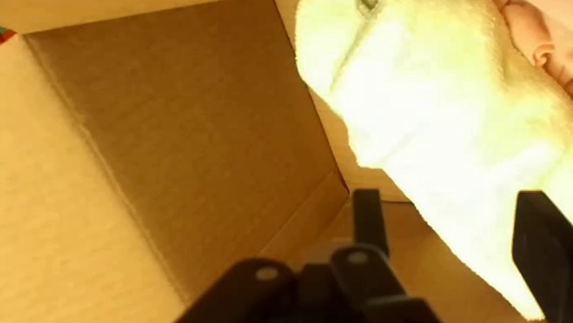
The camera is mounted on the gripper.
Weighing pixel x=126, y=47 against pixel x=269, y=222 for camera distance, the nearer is pixel x=126, y=47.
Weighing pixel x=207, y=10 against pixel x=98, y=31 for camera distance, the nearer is pixel x=98, y=31.
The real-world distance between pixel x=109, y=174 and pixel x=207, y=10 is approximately 0.119m.
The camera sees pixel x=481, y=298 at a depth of 0.350m.
